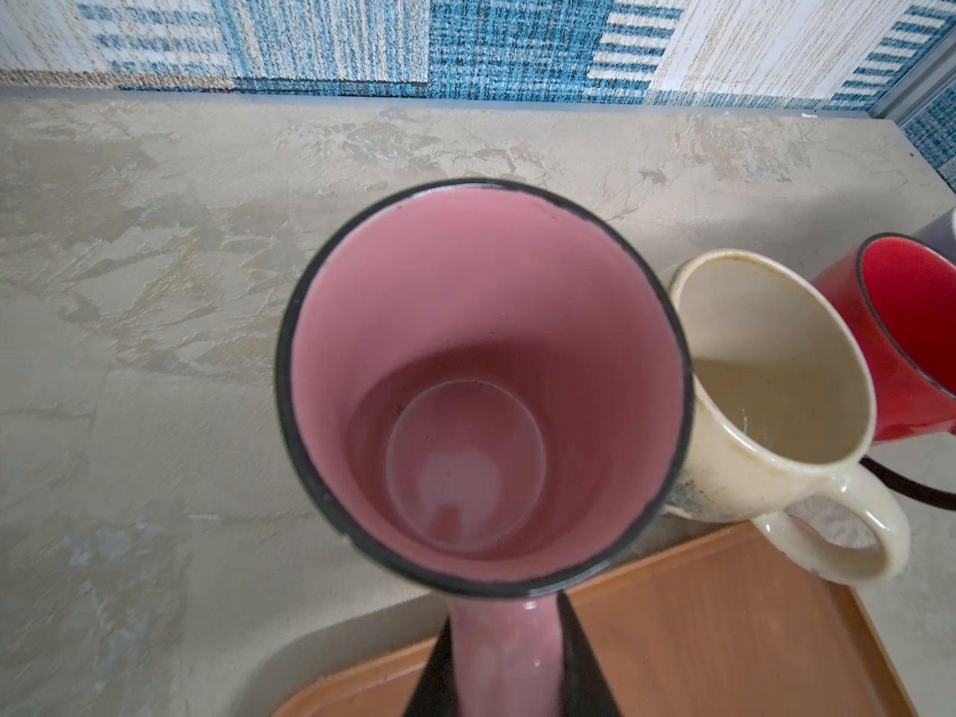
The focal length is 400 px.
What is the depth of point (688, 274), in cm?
14.9
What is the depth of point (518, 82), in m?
0.336
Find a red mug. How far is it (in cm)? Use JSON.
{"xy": [935, 334], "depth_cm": 20.8}
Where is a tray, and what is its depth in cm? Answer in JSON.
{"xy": [720, 633], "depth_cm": 18.1}
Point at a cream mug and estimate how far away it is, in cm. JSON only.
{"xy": [783, 386], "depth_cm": 17.3}
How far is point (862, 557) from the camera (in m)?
0.155
